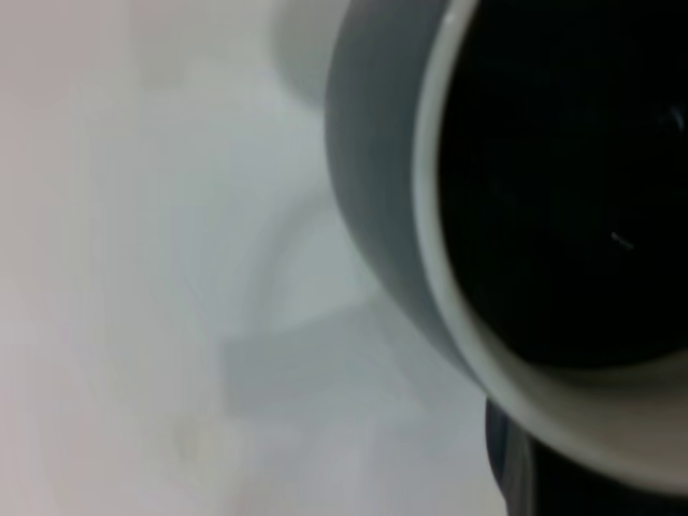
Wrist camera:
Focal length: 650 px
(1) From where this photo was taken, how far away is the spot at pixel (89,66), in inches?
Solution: 6.5 inches
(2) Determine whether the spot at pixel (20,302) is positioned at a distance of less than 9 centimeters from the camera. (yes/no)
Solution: no
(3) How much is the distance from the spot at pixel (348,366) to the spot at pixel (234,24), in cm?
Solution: 9.9 centimeters
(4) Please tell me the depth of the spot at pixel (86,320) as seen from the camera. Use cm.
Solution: 18.3 centimeters
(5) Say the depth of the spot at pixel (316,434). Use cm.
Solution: 19.8 centimeters
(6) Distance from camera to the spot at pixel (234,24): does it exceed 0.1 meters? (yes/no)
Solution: yes
